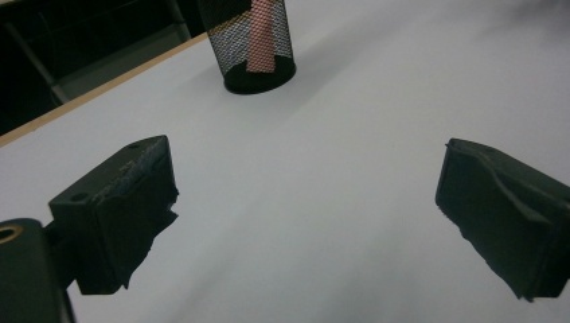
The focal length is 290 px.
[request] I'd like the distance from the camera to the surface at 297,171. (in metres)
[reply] The camera is 0.206 metres from the surface at 297,171.
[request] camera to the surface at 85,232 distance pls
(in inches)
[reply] Around 2.5 inches.
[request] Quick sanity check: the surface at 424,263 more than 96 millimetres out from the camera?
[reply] Yes
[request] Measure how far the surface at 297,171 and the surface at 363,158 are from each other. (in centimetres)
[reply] I get 4.7 centimetres.
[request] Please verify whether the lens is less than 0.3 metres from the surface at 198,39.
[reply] No
